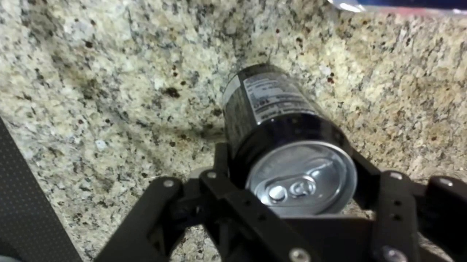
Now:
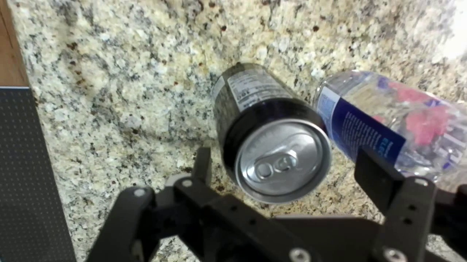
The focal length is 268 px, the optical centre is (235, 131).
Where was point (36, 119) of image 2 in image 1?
hidden
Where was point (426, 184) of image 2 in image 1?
on the gripper
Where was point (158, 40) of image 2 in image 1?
out of view
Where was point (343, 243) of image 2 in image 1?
on the gripper
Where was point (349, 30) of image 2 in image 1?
out of view
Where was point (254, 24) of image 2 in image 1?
out of view
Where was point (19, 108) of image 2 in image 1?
hidden
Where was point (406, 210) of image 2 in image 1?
on the gripper
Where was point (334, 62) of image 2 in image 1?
out of view
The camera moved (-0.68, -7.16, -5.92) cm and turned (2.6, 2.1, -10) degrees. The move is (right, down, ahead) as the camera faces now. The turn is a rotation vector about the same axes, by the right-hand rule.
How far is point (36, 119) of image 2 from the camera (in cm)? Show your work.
Match in image 1: hidden, so can't triangulate
Estimated depth ≈ 103.7 cm
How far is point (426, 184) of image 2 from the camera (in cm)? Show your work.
Match in image 1: it moves with the camera, so can't triangulate
Estimated depth ≈ 11.4 cm
